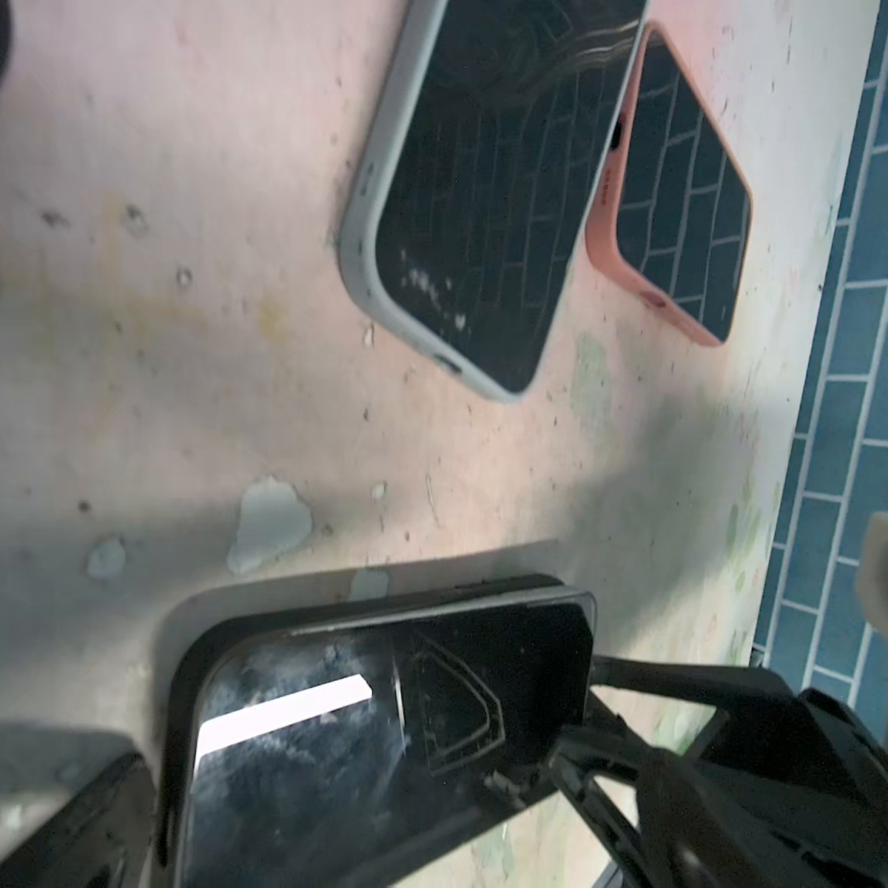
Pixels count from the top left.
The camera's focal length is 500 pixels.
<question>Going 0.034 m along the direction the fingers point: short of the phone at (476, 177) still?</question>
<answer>Yes.</answer>
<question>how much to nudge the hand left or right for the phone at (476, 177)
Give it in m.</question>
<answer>Right 0.022 m.</answer>
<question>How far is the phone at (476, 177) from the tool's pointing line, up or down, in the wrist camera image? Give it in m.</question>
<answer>Up 0.096 m.</answer>
